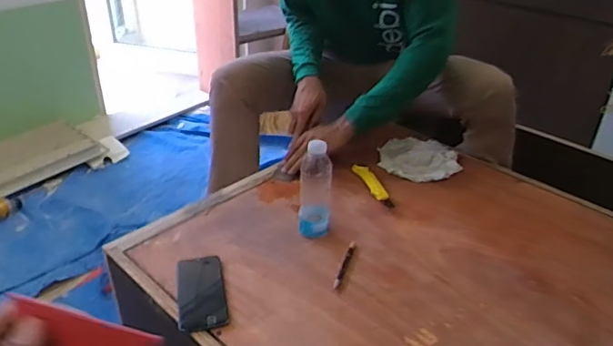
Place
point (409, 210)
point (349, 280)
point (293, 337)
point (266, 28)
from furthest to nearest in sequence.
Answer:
point (266, 28) → point (409, 210) → point (349, 280) → point (293, 337)

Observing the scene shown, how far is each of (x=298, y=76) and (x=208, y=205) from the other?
1.247 ft

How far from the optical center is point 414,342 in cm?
75.1

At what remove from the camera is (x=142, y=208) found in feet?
5.218

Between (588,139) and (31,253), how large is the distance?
1.592 meters

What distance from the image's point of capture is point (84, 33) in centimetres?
186.2

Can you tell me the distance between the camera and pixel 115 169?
174.9cm

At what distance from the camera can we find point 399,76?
1.131m

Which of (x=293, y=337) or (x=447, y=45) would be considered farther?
(x=447, y=45)

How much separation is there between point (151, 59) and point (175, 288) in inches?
80.70

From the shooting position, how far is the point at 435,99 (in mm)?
1249

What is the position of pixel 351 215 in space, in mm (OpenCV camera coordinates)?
(89, 84, 1032)

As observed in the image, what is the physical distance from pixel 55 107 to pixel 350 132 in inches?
51.66

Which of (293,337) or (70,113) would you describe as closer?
(293,337)

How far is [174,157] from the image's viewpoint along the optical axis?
183.2 centimetres

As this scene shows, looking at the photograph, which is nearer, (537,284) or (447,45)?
(537,284)

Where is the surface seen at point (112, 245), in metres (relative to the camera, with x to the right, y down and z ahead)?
(-0.347, 0.129, 0.930)

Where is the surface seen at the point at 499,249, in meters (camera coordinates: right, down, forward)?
(0.329, 0.131, 0.886)

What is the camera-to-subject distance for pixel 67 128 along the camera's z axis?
1.879 m

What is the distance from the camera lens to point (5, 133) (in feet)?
6.258

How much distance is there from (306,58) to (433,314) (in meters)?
0.694

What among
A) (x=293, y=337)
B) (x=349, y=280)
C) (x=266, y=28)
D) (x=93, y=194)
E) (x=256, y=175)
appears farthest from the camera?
(x=266, y=28)

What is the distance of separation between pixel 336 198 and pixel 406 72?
318mm
